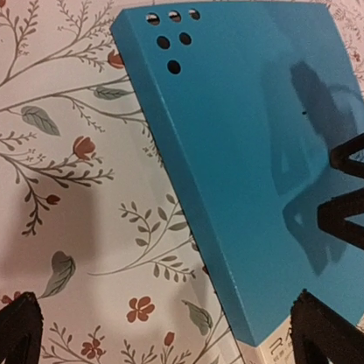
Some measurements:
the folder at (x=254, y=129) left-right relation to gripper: right
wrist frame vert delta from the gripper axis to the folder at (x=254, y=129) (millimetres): up by 31
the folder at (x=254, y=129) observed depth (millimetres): 171
